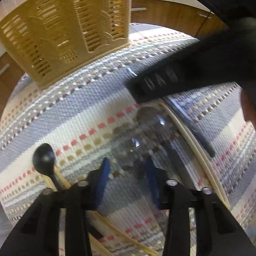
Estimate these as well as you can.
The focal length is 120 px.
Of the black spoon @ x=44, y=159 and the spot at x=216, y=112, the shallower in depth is the black spoon @ x=44, y=159.
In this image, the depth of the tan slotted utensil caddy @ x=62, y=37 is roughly 4.0 in.
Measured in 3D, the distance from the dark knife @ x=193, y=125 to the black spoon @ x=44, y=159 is 6.8 in.
